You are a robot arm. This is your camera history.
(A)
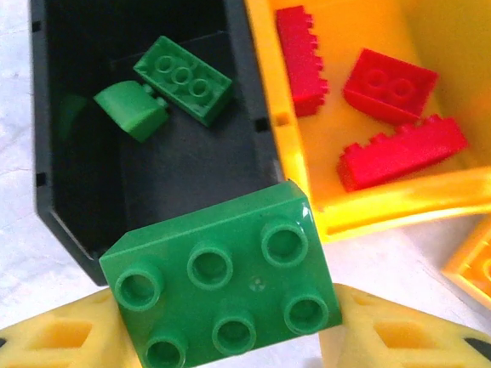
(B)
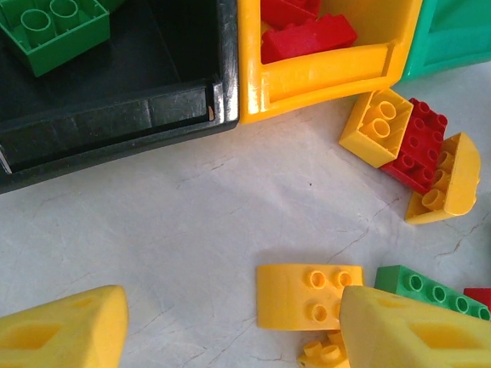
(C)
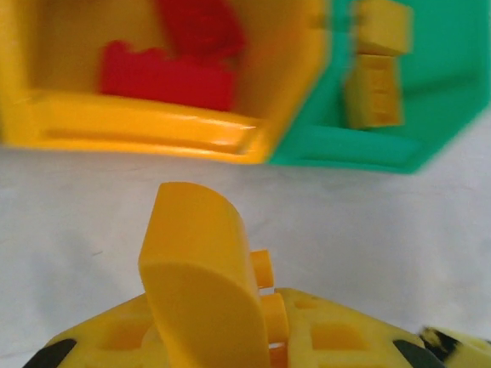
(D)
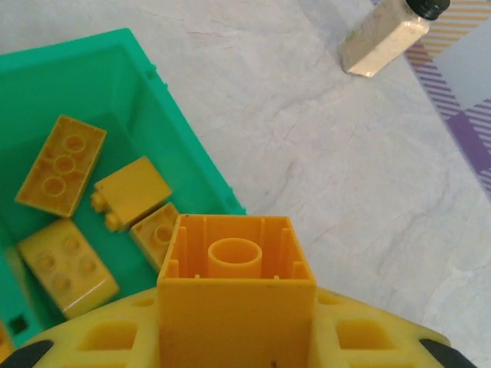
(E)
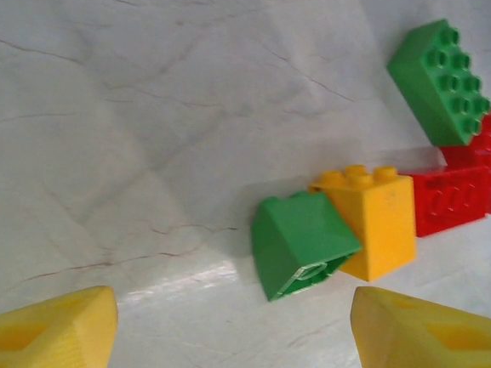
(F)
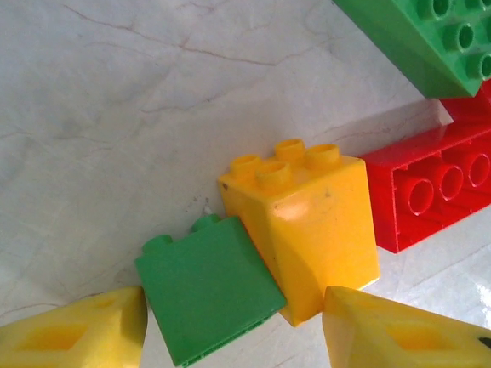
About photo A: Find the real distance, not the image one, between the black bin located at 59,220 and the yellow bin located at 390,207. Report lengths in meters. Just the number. 0.169
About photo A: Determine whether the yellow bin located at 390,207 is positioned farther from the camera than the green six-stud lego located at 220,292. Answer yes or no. Yes.
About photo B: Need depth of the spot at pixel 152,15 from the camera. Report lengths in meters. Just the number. 0.207
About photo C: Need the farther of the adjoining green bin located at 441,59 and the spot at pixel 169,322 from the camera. adjoining green bin located at 441,59
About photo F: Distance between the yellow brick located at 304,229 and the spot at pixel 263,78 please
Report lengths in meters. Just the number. 0.050
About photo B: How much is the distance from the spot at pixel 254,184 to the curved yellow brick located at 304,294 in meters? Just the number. 0.068
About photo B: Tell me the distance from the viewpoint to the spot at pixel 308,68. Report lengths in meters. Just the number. 0.182
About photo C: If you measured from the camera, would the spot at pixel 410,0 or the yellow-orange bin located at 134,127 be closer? yellow-orange bin located at 134,127
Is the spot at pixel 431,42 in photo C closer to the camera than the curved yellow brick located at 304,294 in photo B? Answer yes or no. No.
